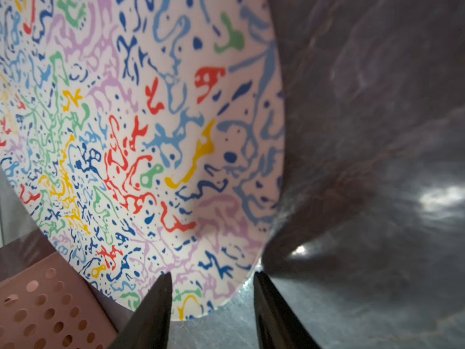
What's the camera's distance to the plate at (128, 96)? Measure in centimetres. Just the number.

9.5

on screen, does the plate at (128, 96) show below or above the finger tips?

above

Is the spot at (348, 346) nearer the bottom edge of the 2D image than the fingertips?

yes

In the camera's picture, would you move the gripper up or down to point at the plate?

up

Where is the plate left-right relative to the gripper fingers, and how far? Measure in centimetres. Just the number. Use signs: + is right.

-4.0

